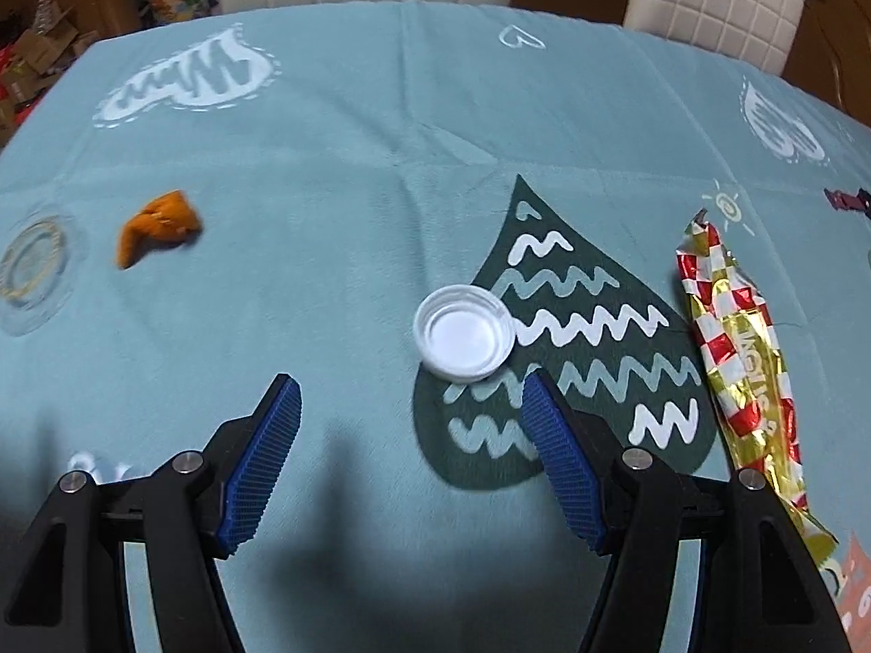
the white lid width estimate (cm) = 4.0
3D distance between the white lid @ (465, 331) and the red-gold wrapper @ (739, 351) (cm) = 13.4
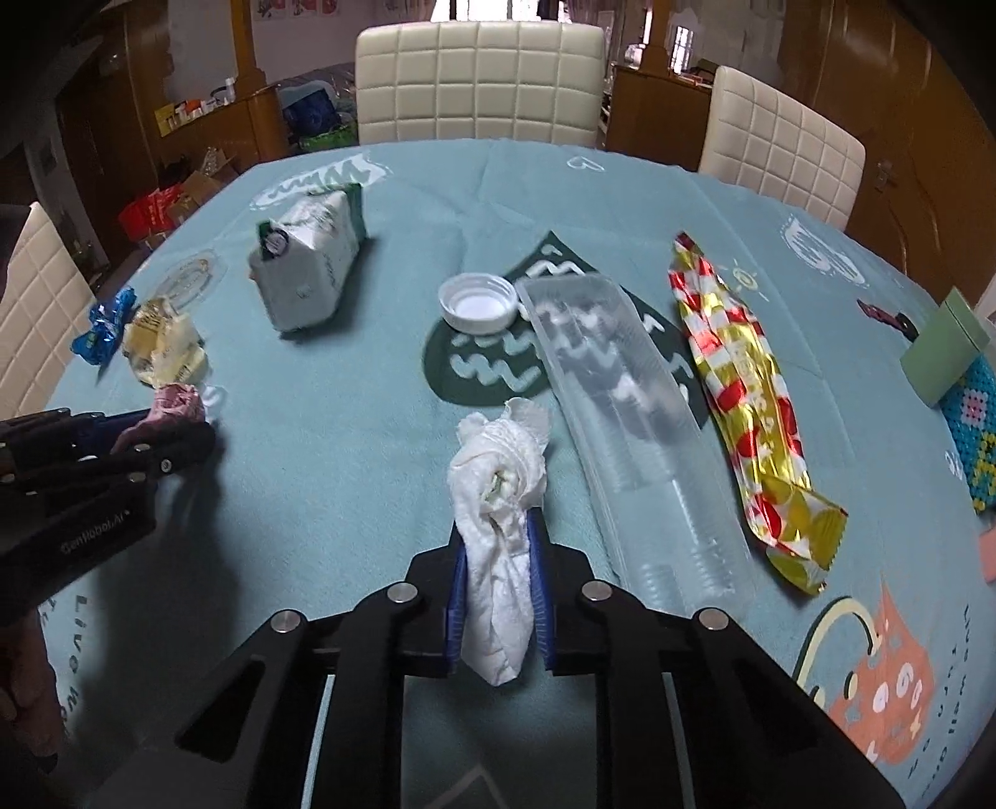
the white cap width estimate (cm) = 4.2
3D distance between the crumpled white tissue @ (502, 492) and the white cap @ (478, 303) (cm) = 12.2
